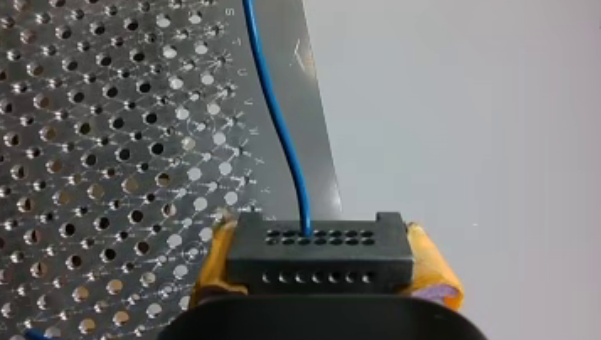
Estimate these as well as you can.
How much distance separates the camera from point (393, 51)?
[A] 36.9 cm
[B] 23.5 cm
[A] 36.9 cm
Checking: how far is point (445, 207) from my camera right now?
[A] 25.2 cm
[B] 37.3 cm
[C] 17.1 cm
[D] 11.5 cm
[B] 37.3 cm
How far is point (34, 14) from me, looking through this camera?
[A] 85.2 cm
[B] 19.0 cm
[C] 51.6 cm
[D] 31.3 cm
[D] 31.3 cm
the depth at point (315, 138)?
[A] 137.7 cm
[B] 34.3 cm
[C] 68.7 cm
[B] 34.3 cm
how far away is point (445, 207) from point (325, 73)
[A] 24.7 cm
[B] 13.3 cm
[B] 13.3 cm
